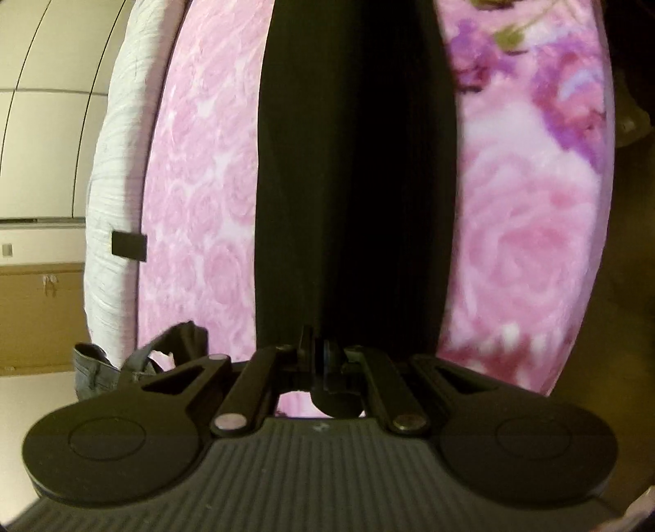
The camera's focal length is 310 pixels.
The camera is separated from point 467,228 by 16.7 cm.
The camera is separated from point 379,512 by 3.9 cm.
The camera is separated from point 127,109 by 69.1 cm.
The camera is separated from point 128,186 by 75.2 cm.
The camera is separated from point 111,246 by 79.6 cm.
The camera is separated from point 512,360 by 14.6 cm.
